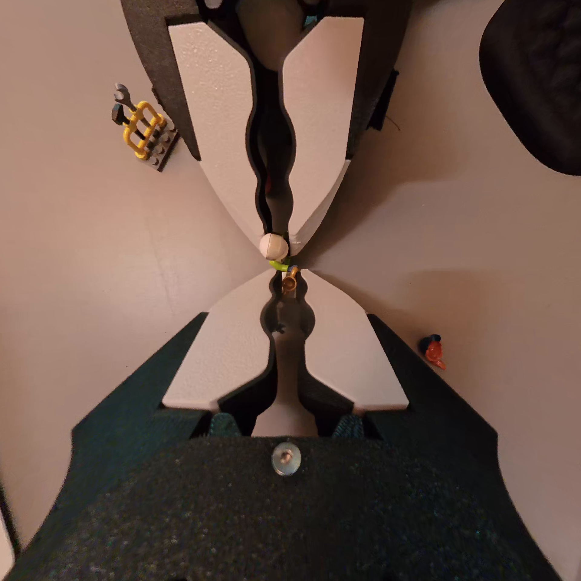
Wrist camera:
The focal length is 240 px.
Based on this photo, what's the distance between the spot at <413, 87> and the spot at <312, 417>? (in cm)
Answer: 22.3
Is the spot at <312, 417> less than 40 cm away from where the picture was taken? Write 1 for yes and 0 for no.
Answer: 1
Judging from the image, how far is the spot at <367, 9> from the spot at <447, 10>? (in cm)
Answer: 14.4
